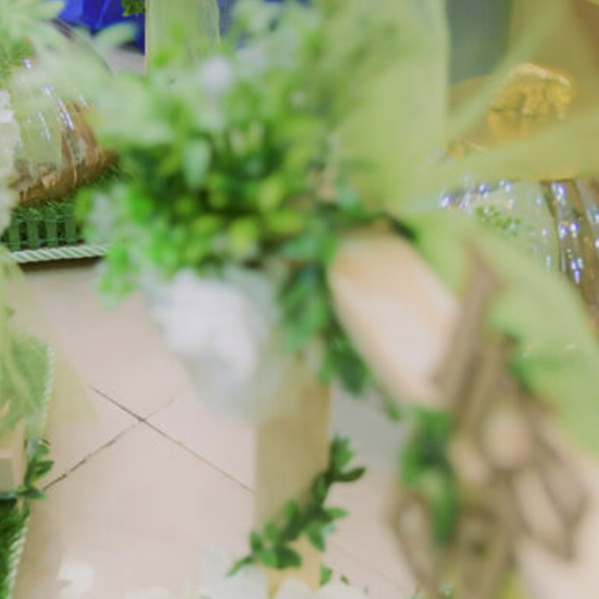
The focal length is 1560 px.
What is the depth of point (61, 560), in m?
1.07
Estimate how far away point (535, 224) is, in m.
1.17
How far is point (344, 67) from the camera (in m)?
0.58
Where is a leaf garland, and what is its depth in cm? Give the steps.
Pixel: (304, 515)
Edge pixels: (235, 573), (353, 455)
Apparent size = √((353 − 235)² + (573 − 455)²) = 167 px
Real size ≈ 7.8 cm
Depth = focal length × real size / apparent size = 1560 × 7.8 / 167 = 72.9 cm
